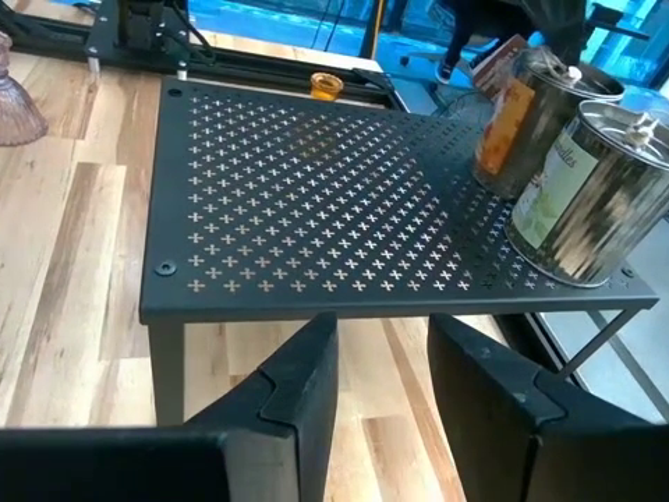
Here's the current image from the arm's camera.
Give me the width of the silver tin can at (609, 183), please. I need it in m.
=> 0.070 metres
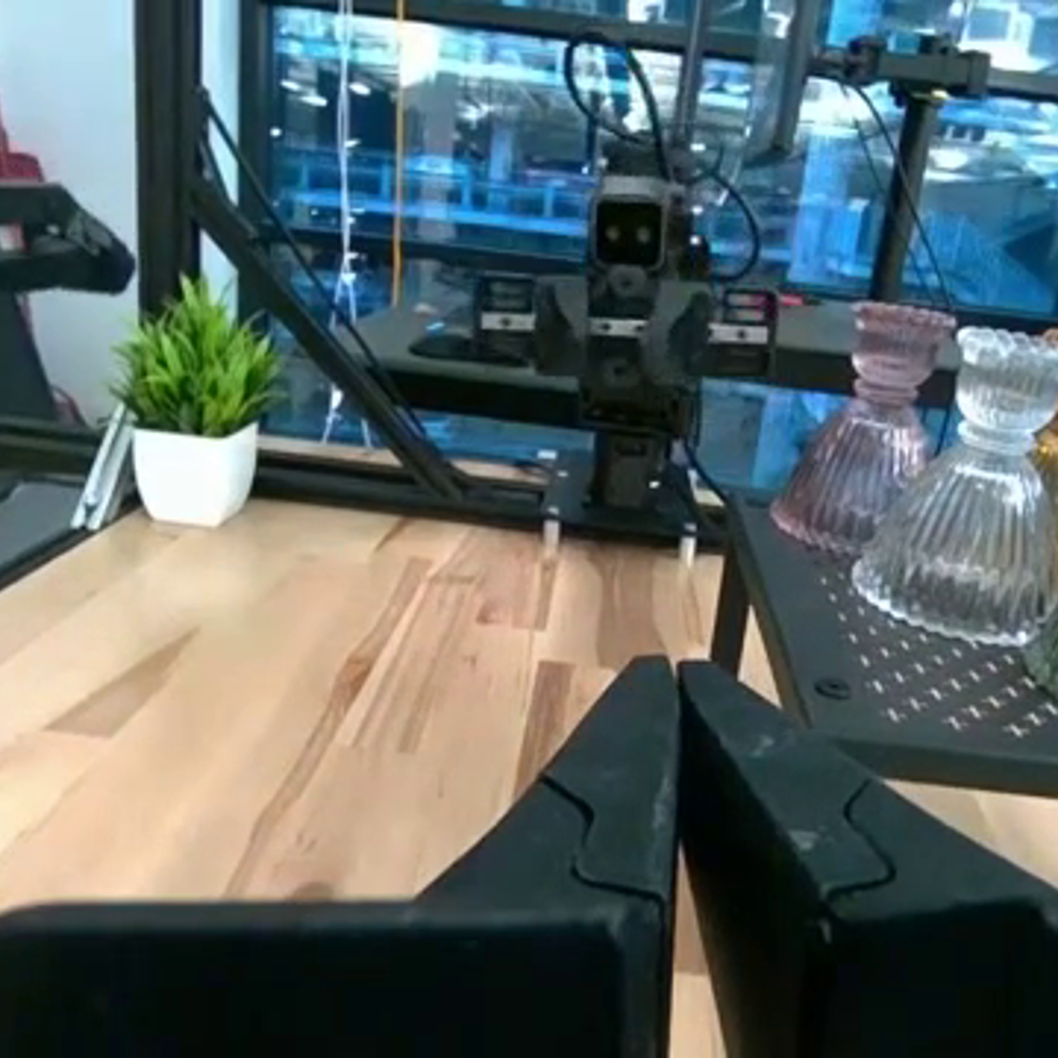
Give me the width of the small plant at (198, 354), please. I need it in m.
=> 0.100 metres
